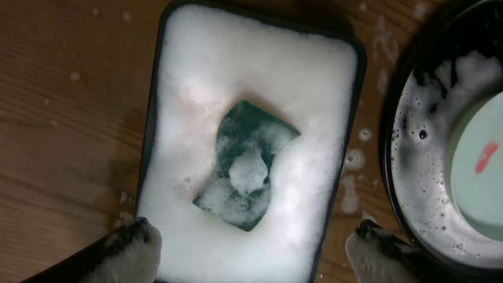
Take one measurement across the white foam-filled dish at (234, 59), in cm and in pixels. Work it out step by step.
Actual size ≈ 18.7 cm
Edge pixels: (147, 133), (339, 175)
Size in the image = √((339 - 147)² + (175 - 133)²) = 197 px
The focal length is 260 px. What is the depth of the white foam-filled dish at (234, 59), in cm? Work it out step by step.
Distance from the camera = focal length · actual size / size in the image = 260 · 18.7 / 197 = 24.7 cm
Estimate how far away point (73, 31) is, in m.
0.247
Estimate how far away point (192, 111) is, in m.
0.235
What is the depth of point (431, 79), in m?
0.277
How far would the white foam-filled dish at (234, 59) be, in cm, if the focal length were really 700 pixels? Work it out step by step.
Distance from the camera = focal length · actual size / size in the image = 700 · 18.7 / 197 = 66.4 cm
